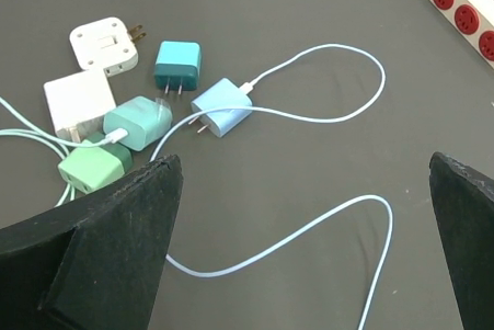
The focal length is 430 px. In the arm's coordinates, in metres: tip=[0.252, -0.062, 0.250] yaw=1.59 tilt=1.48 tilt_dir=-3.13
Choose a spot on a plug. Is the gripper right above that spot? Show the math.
Plug: at (80, 98)
Where the gripper would land: (276, 300)
Offset right in the image: about -0.188 m
Offset up in the image: about 0.160 m
Image right, in the arm's axes = (cos(yaw), sin(yaw)) = (cos(1.59), sin(1.59)) = (-0.019, 1.000)
Image up, in the arm's axes = (-sin(yaw), cos(yaw)) = (-1.000, -0.019)
Move = offset right * image right + offset up * image up = -0.188 * (-0.019, 1.000) + 0.160 * (-1.000, -0.019) = (-0.156, -0.191) m
Target = tip + move = (0.252, -0.062) + (-0.156, -0.191) = (0.096, -0.253) m
Distance to move = sqrt((-0.156)^2 + (-0.191)^2) = 0.247 m
Lined up (within 0.02 m)? 0.247 >= 0.02, so no
